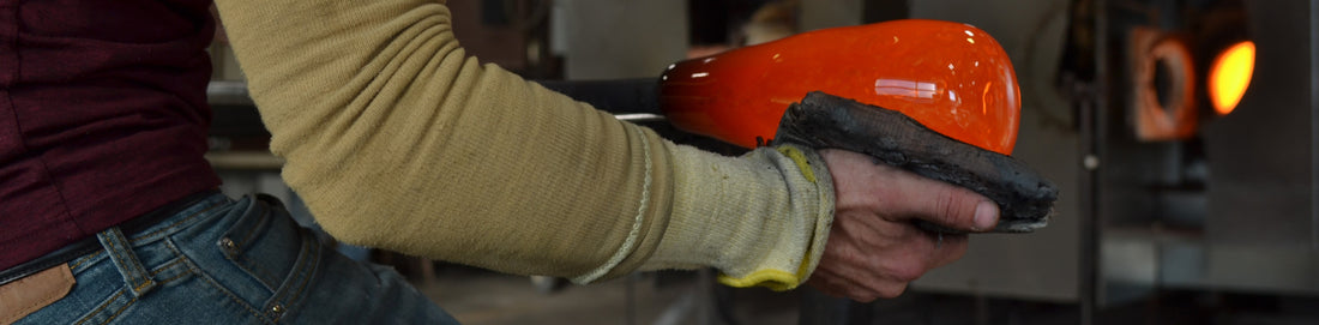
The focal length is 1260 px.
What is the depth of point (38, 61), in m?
0.696
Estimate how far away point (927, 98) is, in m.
0.755
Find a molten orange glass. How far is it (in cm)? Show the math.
Position in the image: (860, 73)
Opposite edges: (660, 83), (1016, 78)
Apparent size = √((1016 - 660)² + (83 - 78)²) = 356 px
Actual size ≈ 22.0 cm
Depth = focal length · actual size / apparent size = 1260 · 22.0 / 356 = 77.9 cm
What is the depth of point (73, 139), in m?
0.710
